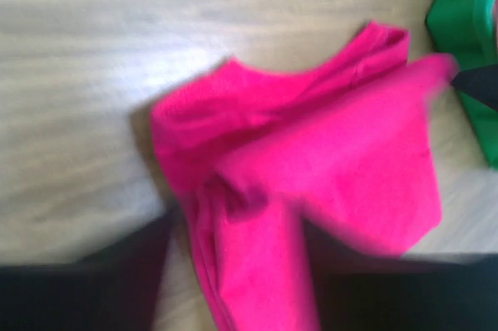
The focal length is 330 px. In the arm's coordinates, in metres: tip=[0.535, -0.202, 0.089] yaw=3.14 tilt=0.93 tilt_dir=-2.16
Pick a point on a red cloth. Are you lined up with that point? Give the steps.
Red cloth: at (257, 147)
Spot straight below the gripper: (194, 181)
Offset right in the picture: about 0.029 m
Offset up in the picture: about 0.018 m
Picture right, in the arm's axes = (cos(yaw), sin(yaw)) = (cos(3.14), sin(3.14)) = (-1.000, 0.002)
Picture up, in the arm's axes = (-sin(yaw), cos(yaw)) = (-0.002, -1.000)
Move = offset right * picture right + offset up * picture up = 0.029 * (-1.000, 0.002) + 0.018 * (-0.002, -1.000) = (-0.029, -0.018) m
New position = tip + move = (0.535, -0.202) + (-0.029, -0.018) = (0.506, -0.220) m
Length of the move = sqrt((-0.029)^2 + (-0.018)^2) = 0.034 m
Lined up (within 0.02 m)? 0.034 >= 0.02, so no
